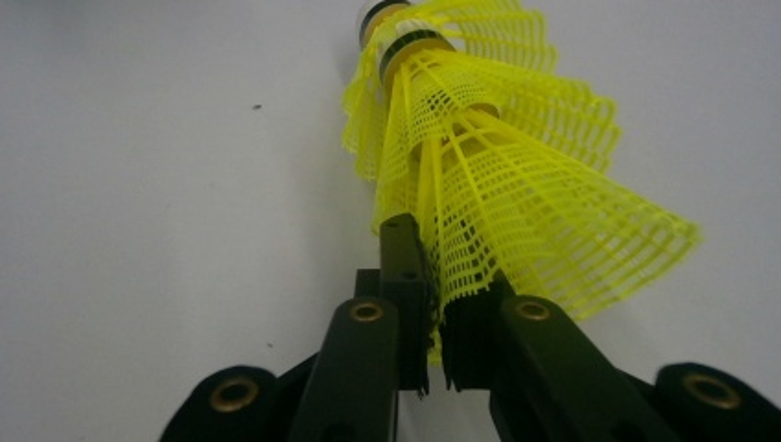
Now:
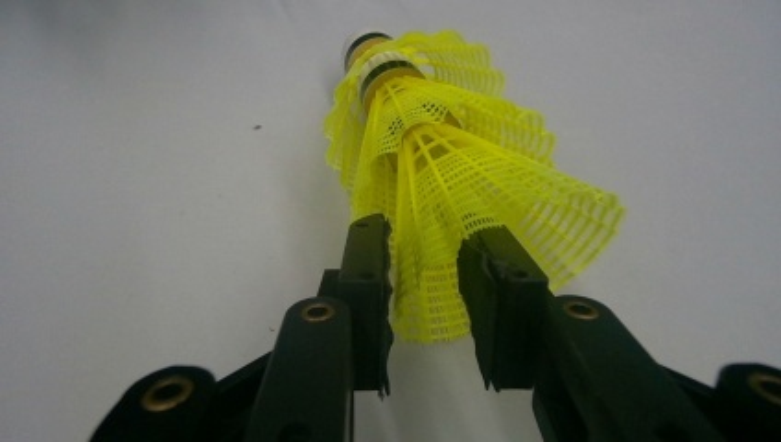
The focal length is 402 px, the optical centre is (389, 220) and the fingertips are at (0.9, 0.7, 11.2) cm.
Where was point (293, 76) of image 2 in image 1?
[301, 48]
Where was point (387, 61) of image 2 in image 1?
[414, 30]
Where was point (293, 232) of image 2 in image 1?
[304, 229]
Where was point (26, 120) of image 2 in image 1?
out of view
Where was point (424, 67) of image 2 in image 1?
[455, 40]
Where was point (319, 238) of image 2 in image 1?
[334, 235]
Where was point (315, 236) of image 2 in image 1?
[329, 233]
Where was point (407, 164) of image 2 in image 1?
[433, 157]
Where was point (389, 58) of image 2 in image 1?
[416, 26]
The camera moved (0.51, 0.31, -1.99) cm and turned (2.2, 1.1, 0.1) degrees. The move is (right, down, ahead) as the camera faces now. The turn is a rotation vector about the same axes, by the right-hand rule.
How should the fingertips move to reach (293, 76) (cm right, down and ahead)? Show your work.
Match in image 1: (301, 48)
Lens distortion: small, but the parallax is too slight for a reliable depth
Depth ≈ 18.5 cm
Right of the camera = (x − centre x) × depth / focal length = (293 − 389) × 18.5 / 402 = -4.4 cm
Down from the camera = (y − centre y) × depth / focal length = (76 − 220) × 18.5 / 402 = -6.6 cm
Offset = (right, down, depth) − fingertips = (-4.4, -6.6, 18.5) − (0.9, 0.7, 11.2) = (-5.3, -7.3, 7.3) cm
Between the fingers? no
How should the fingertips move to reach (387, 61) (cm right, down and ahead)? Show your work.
Match in image 1: (414, 30)
Lens distortion: small
With the camera's turn undone = (414, 30) rotated by (-2.2, -1.1, -0.1) degrees = (406, 49)
Shift in x = 406 − 387 = 19 px
Pixels from centre = 406 − 389 = 17 px
Depth = (focal length × move right − pixels from centre × move ahead) / shift = (402 × 0.51 − 17 × (-1.99)) / 19 = (205.02 − (-33.83)) / 19 = 238.85 / 19 = 12.6 cm
Right of the camera = (x − centre x) × depth / focal length = (387 − 389) × 12.6 / 402 = -0.1 cm
Down from the camera = (y − centre y) × depth / focal length = (61 − 220) × 12.6 / 402 = -5.0 cm
Offset = (right, down, depth) − fingertips = (-0.1, -5.0, 12.6) − (0.9, 0.7, 11.2) = (-1.0, -5.7, 1.4) cm
Between the fingers? no
